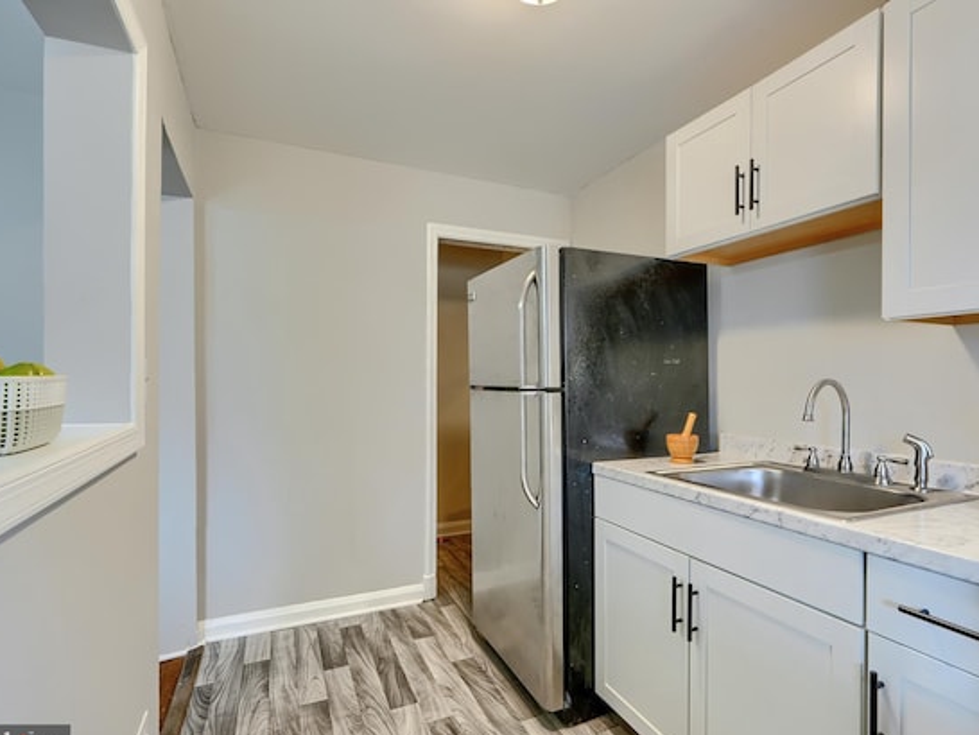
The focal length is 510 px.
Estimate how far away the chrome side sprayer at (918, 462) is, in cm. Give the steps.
Edge pixels: (914, 434), (925, 492)
Actual span ≈ 16.3 cm
Span in pixels = √((925 - 914)² + (492 - 434)²) = 59 px
Depth = focal length × actual span / span in pixels = 510 × 16.3 / 59 = 140.9 cm
